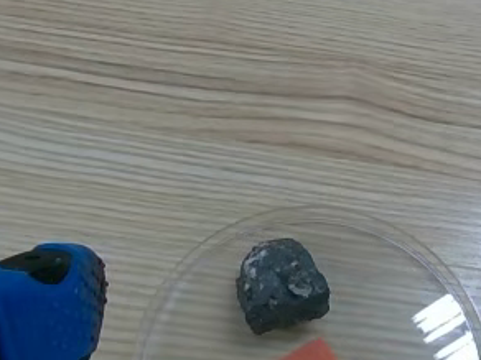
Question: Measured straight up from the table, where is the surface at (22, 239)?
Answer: Its height is 0 mm.

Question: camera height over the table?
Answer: It's 172 mm up.

